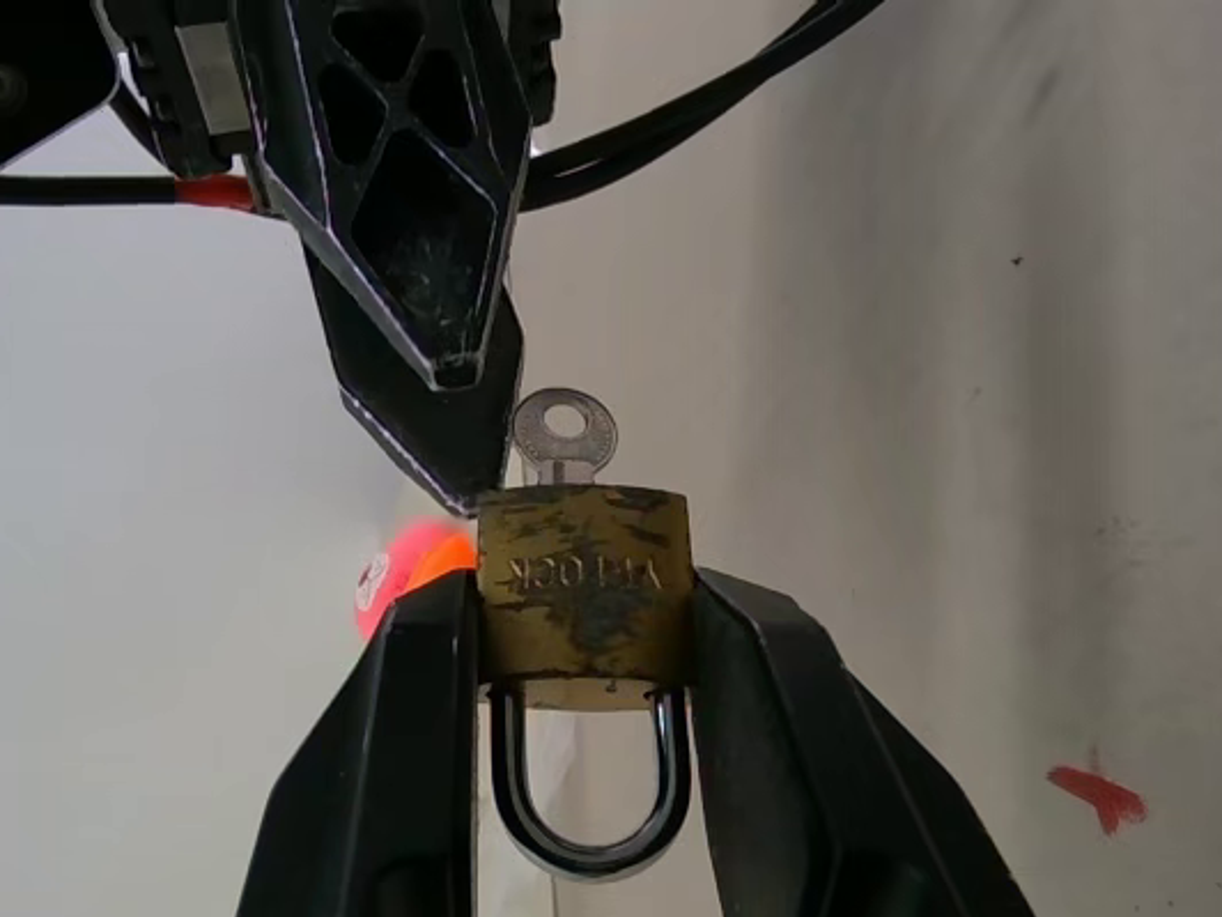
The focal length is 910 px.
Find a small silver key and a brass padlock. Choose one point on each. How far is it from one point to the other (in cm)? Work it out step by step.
Small silver key: at (559, 458), depth ≈ 11.4 cm
Brass padlock: at (584, 561), depth ≈ 9.7 cm
Offset in the image plane ≈ 1.3 cm
Depth offset = 11.4 - 9.7 = 1.7 cm
Total distance = √(offset in the image plane² + depth offset²) = √(1.3² + 1.7²) = 2.1 cm
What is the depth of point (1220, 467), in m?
0.119
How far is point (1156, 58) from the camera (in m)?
0.140
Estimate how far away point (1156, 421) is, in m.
0.130
